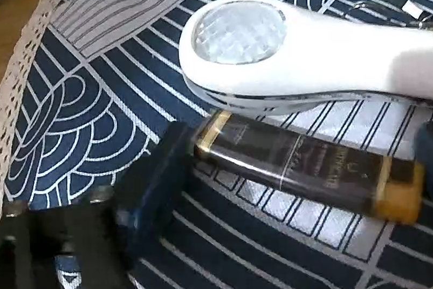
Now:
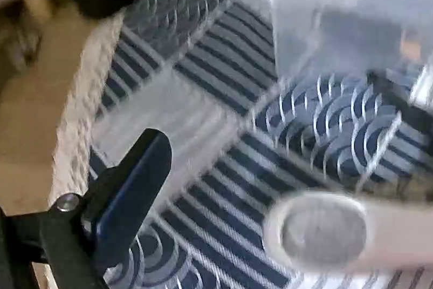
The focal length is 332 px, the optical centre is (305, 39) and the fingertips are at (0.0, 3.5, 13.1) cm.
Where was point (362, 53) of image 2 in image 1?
out of view
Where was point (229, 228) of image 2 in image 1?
[156, 72]
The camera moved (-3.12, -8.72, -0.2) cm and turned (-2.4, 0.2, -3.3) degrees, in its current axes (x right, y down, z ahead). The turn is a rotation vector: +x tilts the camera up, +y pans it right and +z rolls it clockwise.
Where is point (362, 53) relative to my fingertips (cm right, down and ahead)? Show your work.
In image 1: out of view, so can't triangulate
Depth by eye ≈ 19.5 cm
Right of the camera = (x - centre x) × depth / focal length = (362 - 305) × 19.5 / 332 = 3.3 cm
Down from the camera = (y - centre y) × depth / focal length = (53 - 39) × 19.5 / 332 = 0.8 cm
From the fingertips = (right, down, depth) - fingertips = (3.3, 0.8, 19.5) - (0.0, 3.5, 13.1) = (3.3, -2.7, 6.4) cm
Between the fingers? no
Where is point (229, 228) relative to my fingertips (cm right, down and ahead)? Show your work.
In image 1: (156, 72)
Lens distortion: too large to triangulate
Depth by eye ≈ 14.1 cm
Right of the camera ≈ -3.7 cm
Down from the camera ≈ 9.3 cm
From the fingertips = (right, down, depth) - fingertips = (-3.7, 9.3, 14.1) - (0.0, 3.5, 13.1) = (-3.7, 5.8, 1.0) cm
Between the fingers? no
